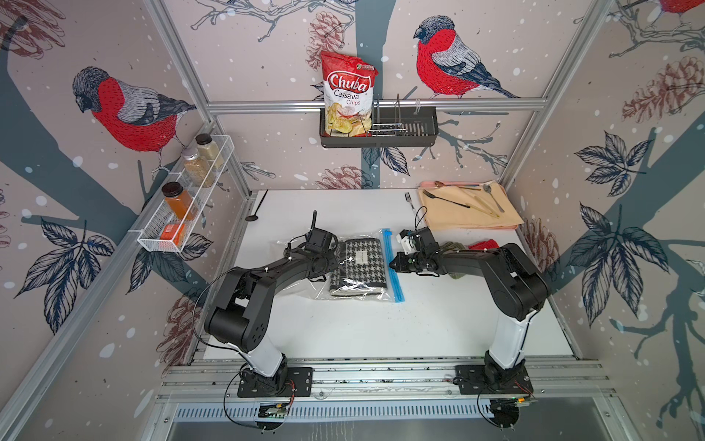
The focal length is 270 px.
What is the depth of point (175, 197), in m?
0.670
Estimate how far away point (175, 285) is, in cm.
81.1
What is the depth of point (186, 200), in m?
0.704
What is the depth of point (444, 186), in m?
1.237
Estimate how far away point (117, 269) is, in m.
0.580
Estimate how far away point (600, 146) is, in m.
0.757
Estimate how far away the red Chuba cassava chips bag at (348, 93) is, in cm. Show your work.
Opposite edges: (324, 93), (372, 93)
Actual span ≈ 15.1 cm
Apparent span = 372 − 324 = 48 px
Distance from the camera = focal length × actual span ÷ apparent span = 270 × 15.1 ÷ 48 = 84.9 cm
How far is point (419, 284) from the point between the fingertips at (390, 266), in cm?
11.9
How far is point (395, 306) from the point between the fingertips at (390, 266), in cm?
15.0
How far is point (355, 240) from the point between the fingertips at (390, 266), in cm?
16.5
